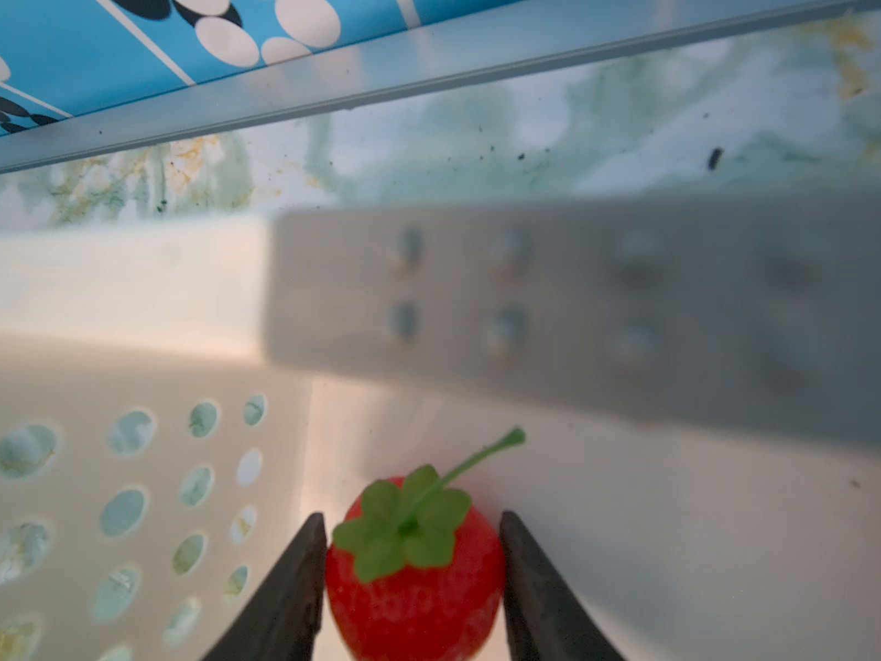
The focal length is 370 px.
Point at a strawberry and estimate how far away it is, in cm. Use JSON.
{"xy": [416, 572], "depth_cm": 7.6}
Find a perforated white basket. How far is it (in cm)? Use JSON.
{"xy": [181, 450], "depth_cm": 8.2}
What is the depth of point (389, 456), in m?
0.108
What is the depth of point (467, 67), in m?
0.112
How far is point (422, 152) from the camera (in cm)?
11.4
